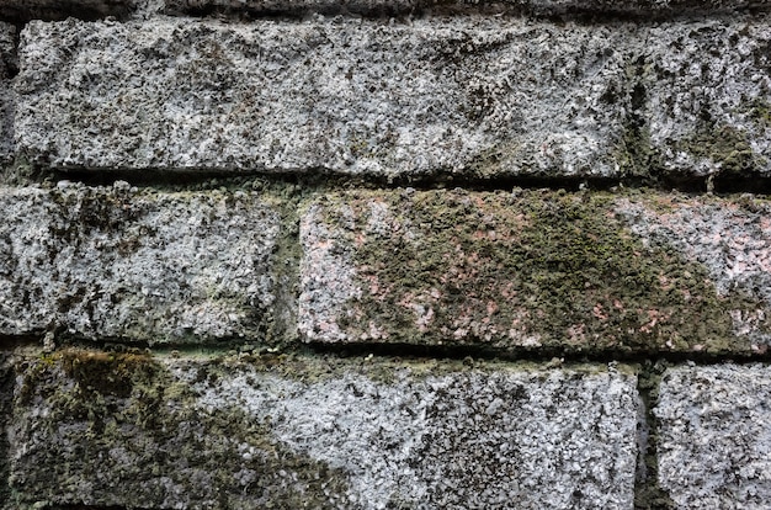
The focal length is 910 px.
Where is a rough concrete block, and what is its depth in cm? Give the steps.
Pixel: (326, 96)
Edges: (21, 96), (627, 96)
Span in the image = 627 - 21 = 606 px
Physical span ≈ 22.5 cm
Depth = focal length · physical span / span in the image = 910 · 22.5 / 606 = 33.8 cm
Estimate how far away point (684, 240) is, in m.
0.324
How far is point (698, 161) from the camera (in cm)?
32.8
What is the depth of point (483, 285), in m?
0.326
